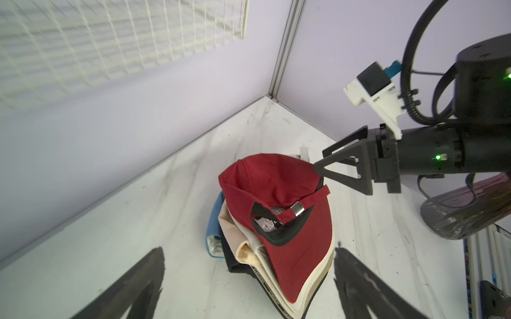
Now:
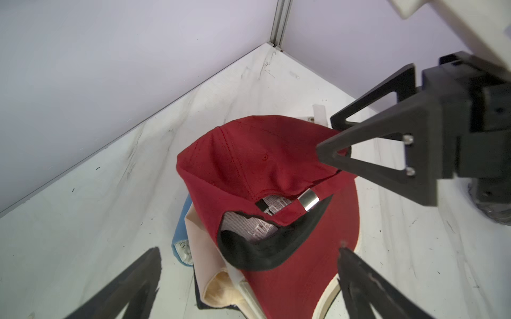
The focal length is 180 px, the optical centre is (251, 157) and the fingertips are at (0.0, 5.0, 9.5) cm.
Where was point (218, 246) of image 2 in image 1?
[244, 226]
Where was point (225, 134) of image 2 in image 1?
[244, 164]
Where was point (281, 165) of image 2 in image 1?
[279, 185]
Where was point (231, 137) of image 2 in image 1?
[248, 166]
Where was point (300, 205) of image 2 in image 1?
[292, 212]
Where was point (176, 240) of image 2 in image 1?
[208, 235]
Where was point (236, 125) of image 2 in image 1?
[251, 159]
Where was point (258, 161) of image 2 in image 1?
[265, 182]
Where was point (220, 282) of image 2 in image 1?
[244, 251]
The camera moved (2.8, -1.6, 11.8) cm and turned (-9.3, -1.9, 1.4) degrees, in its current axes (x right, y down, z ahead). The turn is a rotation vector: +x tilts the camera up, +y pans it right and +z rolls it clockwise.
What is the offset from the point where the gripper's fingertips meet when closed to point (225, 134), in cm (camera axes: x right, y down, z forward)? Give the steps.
Same point in image 1: (244, 164)
Lens distortion: small
Corrected for the turn = (244, 164) rotated by (9.3, 1.9, -1.4) degrees = (250, 135)
Shift in x = 250 - 225 = 25 px
Pixels from centre = 250 - 251 = -1 px
Depth = (focal length * move right - pixels from centre * move ahead) / shift = (180 * 2.8 - (-1) * 11.8) / 25 = (504 - (-11.8)) / 25 = 515.8 / 25 = 20.6 cm
Right of the camera = (x - centre x) * depth / focal length = (225 - 251) * 20.6 / 180 = -3.0 cm
Down from the camera = (y - centre y) * depth / focal length = (134 - 157) * 20.6 / 180 = -2.6 cm
From the fingertips = (right, down, depth) - fingertips = (-3.0, -2.6, 20.6) - (0.0, 5.0, 9.5) = (-3.0, -7.6, 11.1) cm
Is that point where the fingertips would close? no
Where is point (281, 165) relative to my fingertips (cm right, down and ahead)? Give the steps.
Same point in image 1: (279, 185)
Lens distortion: small, but non-square pixels can throw off triangulation
Depth by eye ~ 22.3 cm
Right of the camera = (x - centre x) * depth / focal length = (281 - 251) * 22.3 / 180 = 3.7 cm
Down from the camera = (y - centre y) * depth / focal length = (165 - 157) * 22.3 / 180 = 1.0 cm
From the fingertips = (right, down, depth) - fingertips = (3.7, 1.0, 22.3) - (0.0, 5.0, 9.5) = (3.7, -4.0, 12.8) cm
Is that point where the fingertips would close? no
